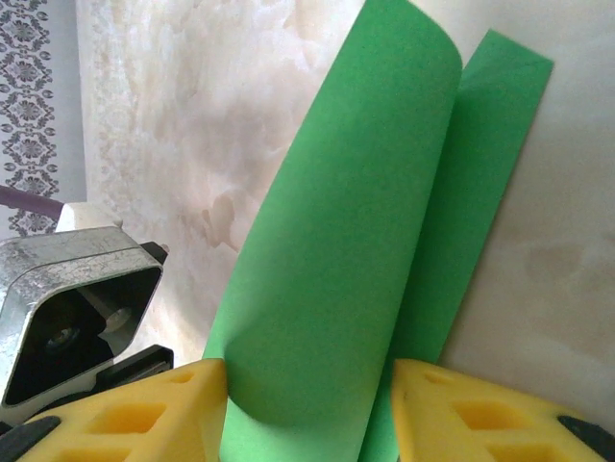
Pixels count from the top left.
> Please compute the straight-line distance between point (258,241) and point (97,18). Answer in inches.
19.2 in
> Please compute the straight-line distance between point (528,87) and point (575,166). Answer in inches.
0.7 in
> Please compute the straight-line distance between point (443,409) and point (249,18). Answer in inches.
6.2 in
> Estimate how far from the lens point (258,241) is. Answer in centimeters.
8.1 cm
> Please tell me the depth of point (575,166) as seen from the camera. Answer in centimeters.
6.7 cm
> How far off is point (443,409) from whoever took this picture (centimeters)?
6.7 cm
